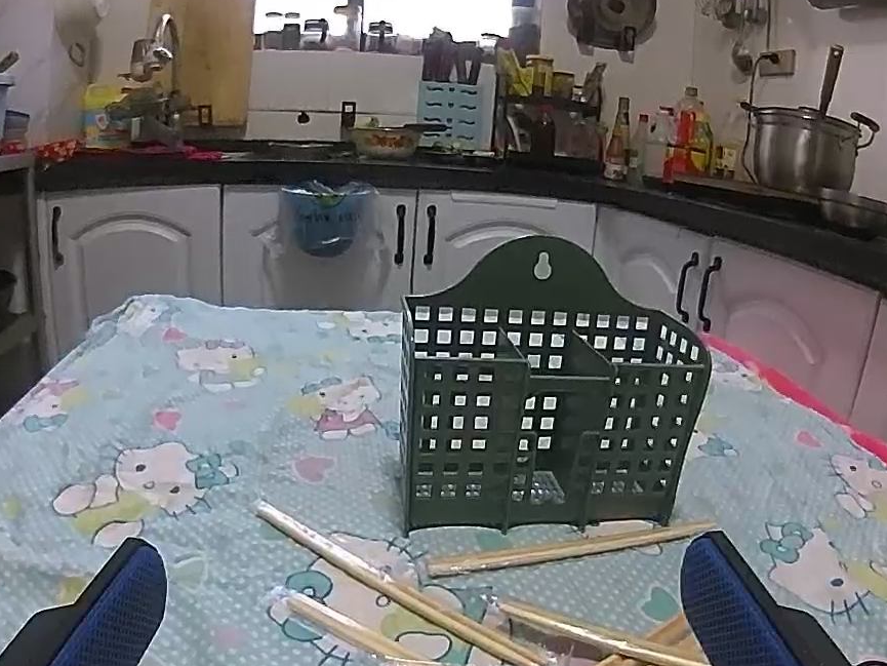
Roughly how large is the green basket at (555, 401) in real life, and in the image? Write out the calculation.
Actual size ~ 17.3 cm
Edge pixels: (554, 239), (557, 522)
Apparent size = sqrt((557 - 554)**2 + (522 - 239)**2) = 283 px
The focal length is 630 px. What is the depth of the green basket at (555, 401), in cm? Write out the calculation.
Distance = focal length * actual size / apparent size = 630 * 17.3 / 283 = 38.5 cm
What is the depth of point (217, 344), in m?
0.627
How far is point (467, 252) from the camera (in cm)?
133.7
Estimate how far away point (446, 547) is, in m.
0.339
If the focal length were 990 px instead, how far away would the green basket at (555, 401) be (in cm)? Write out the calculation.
Distance = focal length * actual size / apparent size = 990 * 17.3 / 283 = 60.5 cm
